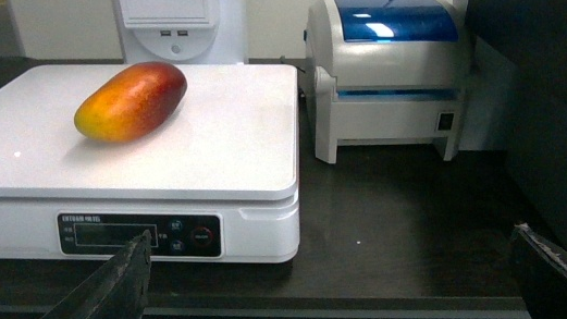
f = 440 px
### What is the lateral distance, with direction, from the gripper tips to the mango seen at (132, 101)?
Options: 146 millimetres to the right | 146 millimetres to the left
146 millimetres to the left

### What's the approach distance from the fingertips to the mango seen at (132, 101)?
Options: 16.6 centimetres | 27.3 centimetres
27.3 centimetres

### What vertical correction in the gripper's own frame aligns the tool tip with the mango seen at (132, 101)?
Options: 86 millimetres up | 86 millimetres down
86 millimetres down

